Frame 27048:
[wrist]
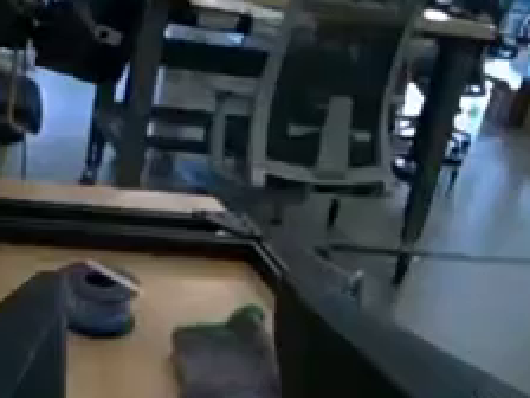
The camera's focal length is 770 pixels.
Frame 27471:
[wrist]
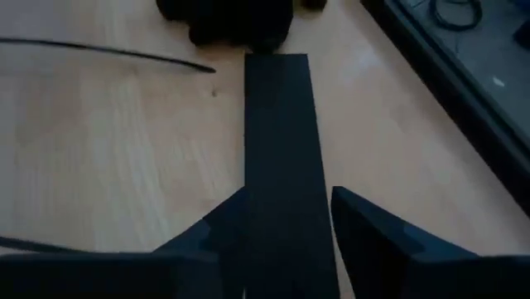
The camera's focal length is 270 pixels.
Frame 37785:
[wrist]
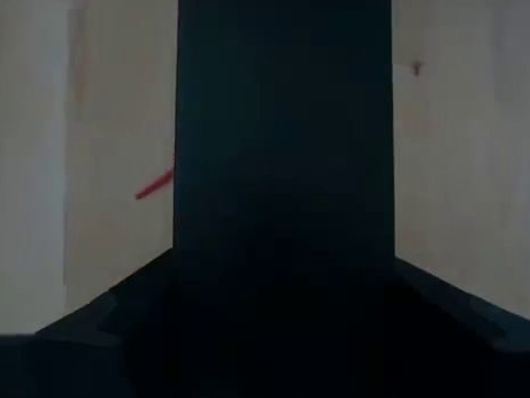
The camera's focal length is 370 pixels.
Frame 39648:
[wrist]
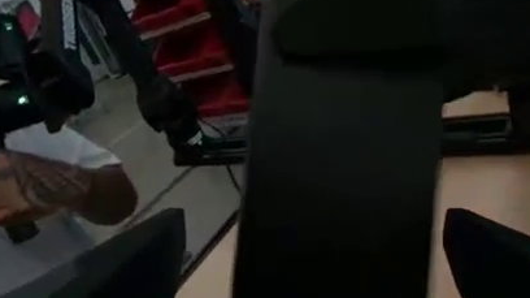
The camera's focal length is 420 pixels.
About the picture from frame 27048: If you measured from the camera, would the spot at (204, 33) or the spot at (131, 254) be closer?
the spot at (131, 254)
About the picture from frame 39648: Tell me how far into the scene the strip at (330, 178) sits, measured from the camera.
0.3 ft
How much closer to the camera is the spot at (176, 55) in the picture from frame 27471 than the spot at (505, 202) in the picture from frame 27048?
12.9 ft
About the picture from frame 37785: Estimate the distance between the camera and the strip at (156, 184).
0.5 ft
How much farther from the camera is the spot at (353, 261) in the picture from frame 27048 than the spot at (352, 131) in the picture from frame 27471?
9.3 ft
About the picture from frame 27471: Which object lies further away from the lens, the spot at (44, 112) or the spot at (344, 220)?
the spot at (44, 112)
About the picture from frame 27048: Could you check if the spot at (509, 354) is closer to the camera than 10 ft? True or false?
true
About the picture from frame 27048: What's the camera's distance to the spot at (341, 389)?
0.3 ft
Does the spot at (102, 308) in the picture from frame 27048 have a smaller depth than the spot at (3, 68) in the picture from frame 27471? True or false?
false
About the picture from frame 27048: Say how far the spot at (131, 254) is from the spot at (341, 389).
2.2 ft
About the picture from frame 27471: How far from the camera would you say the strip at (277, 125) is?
0.6 ft
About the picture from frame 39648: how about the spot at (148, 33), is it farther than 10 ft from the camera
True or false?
false
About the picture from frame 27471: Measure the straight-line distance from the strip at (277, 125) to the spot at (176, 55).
0.4 ft
